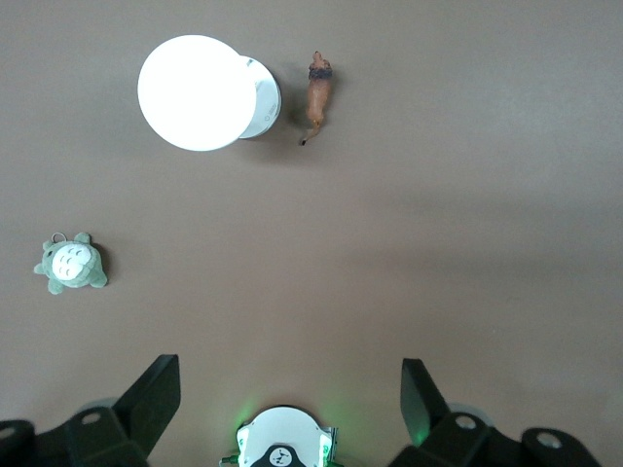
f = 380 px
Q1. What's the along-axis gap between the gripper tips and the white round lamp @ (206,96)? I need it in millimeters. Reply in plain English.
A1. About 231 millimeters along the axis.

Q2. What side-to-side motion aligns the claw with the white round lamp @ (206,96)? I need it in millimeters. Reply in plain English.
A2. 99 millimeters to the left or so.

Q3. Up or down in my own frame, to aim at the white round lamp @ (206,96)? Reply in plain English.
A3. Nudge it up.

